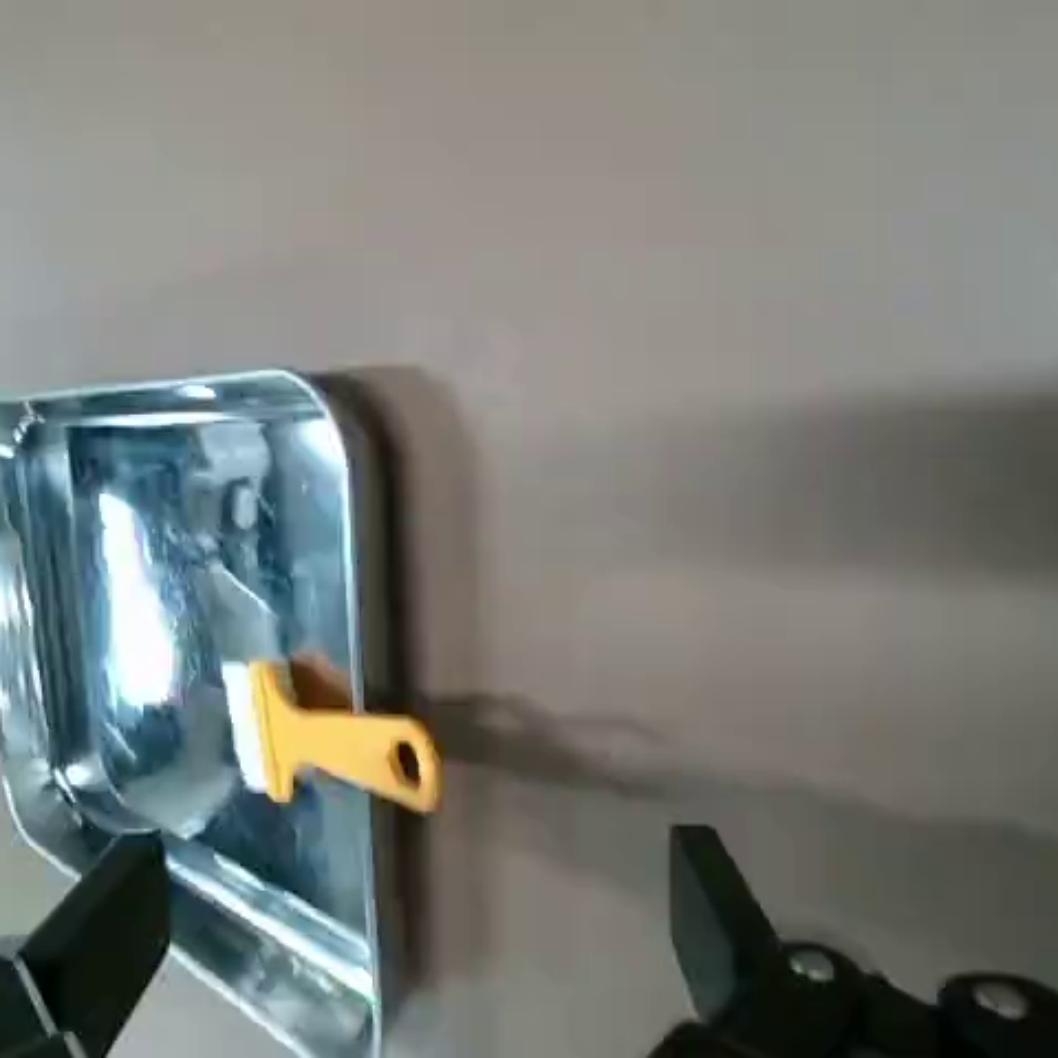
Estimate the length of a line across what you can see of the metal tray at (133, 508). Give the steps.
Real size ≈ 20.5 cm
Edge pixels: (161, 384), (227, 998)
Apparent size = √((227 − 161)² + (998 − 384)²) = 618 px
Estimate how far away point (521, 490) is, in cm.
20.1
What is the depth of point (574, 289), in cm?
18.4
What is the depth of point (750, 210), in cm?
15.6
